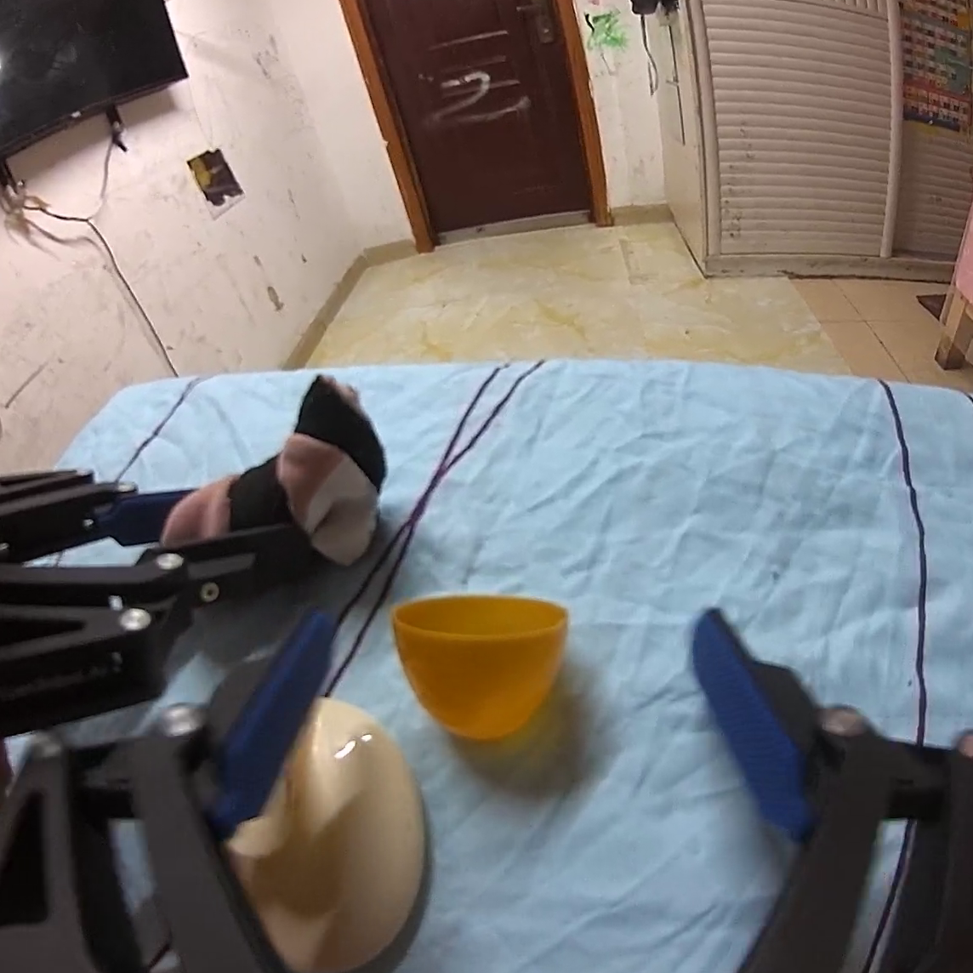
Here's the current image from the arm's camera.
Q1. What's the distance from my viewpoint to the orange half-shell cup near (479, 666) in centimeters?
A1. Depth: 10cm.

Q2. What's the minimum gripper opening that fits around the orange half-shell cup near (479, 666) in centimeters?
A2. roughly 4cm

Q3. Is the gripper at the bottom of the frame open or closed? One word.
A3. open

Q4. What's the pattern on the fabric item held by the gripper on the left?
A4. black, pink and white stripes

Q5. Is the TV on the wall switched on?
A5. No, the TV's screen is black, so it looks off.

Q6. Determine whether the cream egg-shaped shell near (332, 849) or the brown door near (486, 83) is closer to the camera.
A6. The cream egg-shaped shell, it seems.

